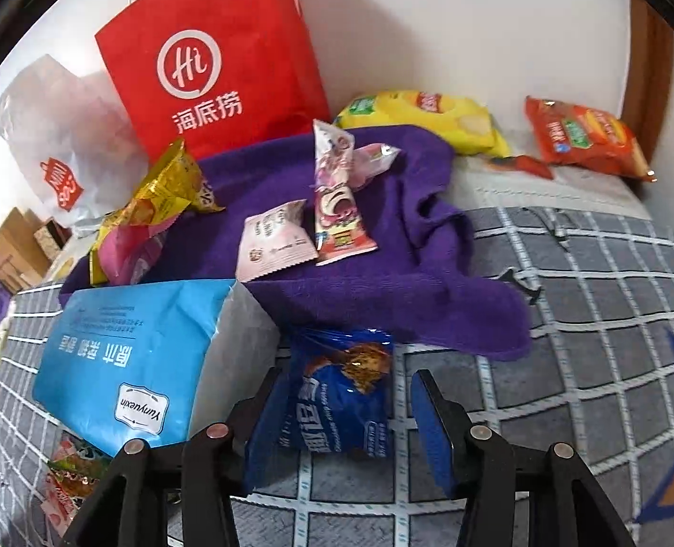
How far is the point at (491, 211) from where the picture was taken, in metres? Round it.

0.19 m

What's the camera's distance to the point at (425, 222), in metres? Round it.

0.14 m

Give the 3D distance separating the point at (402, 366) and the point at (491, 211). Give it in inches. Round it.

5 in

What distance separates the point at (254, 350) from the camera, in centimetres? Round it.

13 cm

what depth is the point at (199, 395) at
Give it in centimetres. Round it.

8 cm

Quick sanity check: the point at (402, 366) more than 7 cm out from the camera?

yes

